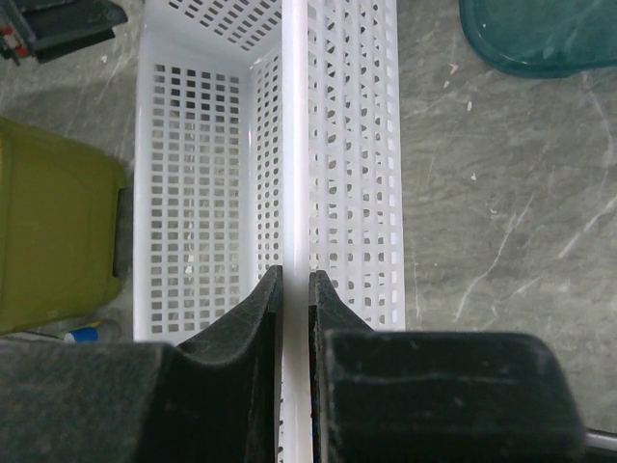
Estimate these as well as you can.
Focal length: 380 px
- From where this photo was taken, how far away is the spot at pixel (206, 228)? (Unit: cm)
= 34.5
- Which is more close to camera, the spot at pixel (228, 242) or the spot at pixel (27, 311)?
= spot at pixel (228, 242)
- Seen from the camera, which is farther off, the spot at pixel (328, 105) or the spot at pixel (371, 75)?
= spot at pixel (371, 75)
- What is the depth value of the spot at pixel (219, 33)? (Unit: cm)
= 33.8
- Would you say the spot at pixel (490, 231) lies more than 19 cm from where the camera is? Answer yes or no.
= Yes
